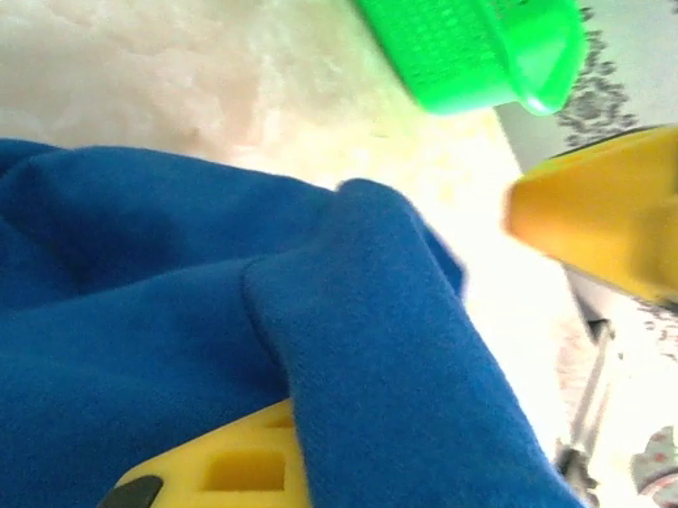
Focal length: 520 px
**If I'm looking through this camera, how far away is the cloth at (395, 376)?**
The camera is 6.8 centimeters from the cloth at (395, 376).

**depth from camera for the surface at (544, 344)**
Looks like 50.0 centimeters.

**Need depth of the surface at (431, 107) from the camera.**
It's about 42.8 centimeters away.

